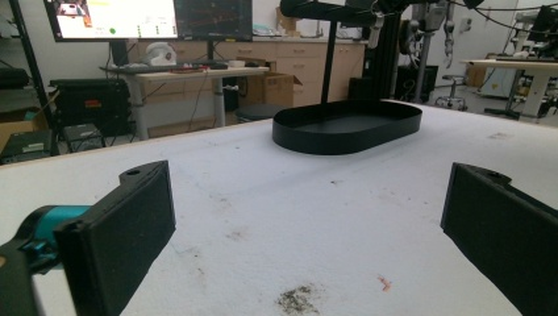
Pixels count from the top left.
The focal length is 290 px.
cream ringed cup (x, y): no cream ringed cup visible
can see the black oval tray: yes
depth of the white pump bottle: no white pump bottle visible
